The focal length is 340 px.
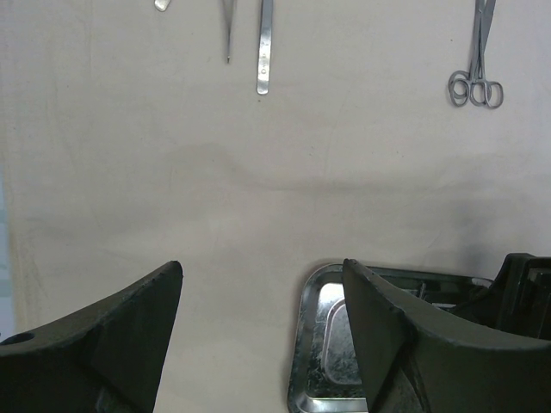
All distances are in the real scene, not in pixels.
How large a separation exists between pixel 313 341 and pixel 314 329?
0.01 meters

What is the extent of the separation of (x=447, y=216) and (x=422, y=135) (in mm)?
91

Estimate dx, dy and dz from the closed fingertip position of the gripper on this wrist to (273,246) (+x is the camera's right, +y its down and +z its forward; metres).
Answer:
(0.001, 0.011, 0.169)

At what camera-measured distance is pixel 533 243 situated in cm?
38.9

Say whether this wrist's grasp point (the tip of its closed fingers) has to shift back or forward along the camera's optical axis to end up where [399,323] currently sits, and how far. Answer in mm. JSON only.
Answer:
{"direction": "back", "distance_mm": 66}

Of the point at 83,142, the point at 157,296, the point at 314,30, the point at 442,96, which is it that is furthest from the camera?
the point at 442,96

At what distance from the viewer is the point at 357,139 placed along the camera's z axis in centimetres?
32.9

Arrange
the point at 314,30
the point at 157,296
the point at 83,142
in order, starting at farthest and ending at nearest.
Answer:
1. the point at 314,30
2. the point at 83,142
3. the point at 157,296

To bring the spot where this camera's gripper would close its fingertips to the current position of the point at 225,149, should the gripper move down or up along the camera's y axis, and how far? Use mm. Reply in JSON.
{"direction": "up", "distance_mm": 78}

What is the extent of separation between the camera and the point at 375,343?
10.2cm

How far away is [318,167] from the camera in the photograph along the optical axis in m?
0.32

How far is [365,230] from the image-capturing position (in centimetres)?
33.8

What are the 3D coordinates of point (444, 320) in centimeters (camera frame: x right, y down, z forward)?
(4.0, 2.7, 8.1)

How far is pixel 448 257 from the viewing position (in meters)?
0.36

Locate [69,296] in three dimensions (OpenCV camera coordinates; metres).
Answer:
(-0.178, 0.073, 0.280)

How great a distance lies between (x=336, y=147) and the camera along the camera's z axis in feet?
1.06

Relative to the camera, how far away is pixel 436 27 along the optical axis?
1.114 ft

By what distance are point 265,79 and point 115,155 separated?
0.15 meters

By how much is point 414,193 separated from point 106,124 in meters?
0.30

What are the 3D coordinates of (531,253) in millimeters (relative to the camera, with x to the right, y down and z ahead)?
(294, 52, 389)

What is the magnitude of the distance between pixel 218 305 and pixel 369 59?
0.28 meters

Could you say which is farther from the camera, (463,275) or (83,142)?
(463,275)

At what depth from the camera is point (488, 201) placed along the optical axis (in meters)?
0.37

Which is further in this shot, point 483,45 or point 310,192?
point 483,45

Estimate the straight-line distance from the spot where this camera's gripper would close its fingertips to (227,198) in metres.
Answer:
0.17

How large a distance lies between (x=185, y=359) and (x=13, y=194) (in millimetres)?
200

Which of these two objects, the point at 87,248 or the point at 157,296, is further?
the point at 87,248
